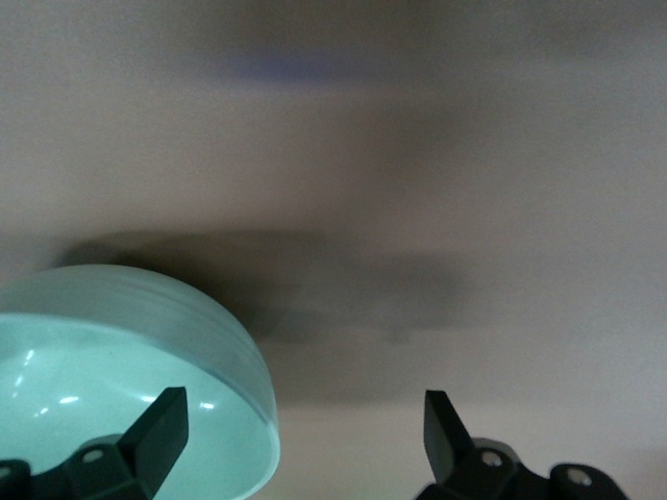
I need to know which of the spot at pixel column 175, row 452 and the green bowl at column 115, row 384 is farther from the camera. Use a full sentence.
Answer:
Looking at the spot at pixel column 175, row 452 and the green bowl at column 115, row 384, the one further back is the green bowl at column 115, row 384.
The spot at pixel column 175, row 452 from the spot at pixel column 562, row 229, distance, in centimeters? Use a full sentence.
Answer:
The distance from the spot at pixel column 175, row 452 to the spot at pixel column 562, row 229 is 16.6 centimeters.
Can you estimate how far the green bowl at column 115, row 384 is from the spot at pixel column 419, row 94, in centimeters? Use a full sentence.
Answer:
As the crow flies, the spot at pixel column 419, row 94 to the green bowl at column 115, row 384 is 20.2 centimeters.
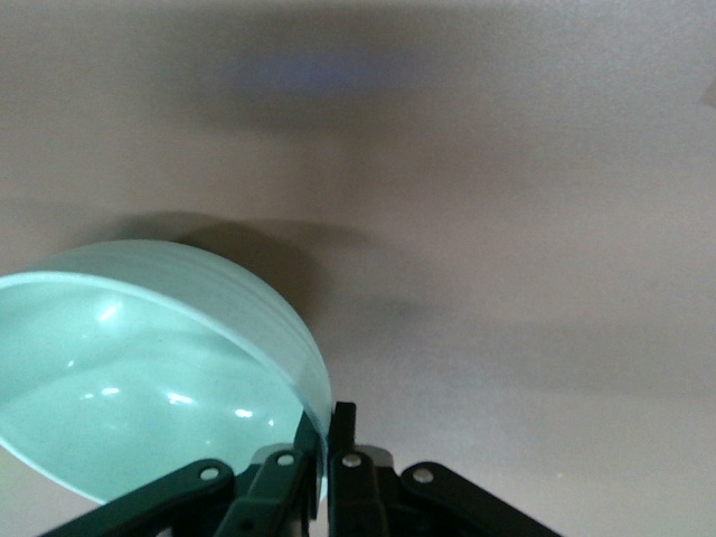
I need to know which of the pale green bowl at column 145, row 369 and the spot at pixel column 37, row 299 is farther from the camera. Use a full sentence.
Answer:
Looking at the pale green bowl at column 145, row 369 and the spot at pixel column 37, row 299, the one further back is the pale green bowl at column 145, row 369.
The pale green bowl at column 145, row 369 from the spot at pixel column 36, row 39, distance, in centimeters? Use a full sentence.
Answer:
The distance from the pale green bowl at column 145, row 369 to the spot at pixel column 36, row 39 is 12.6 centimeters.
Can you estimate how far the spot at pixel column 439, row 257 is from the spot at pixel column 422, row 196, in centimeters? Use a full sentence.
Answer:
As the crow flies, the spot at pixel column 422, row 196 to the spot at pixel column 439, row 257 is 2.6 centimeters.
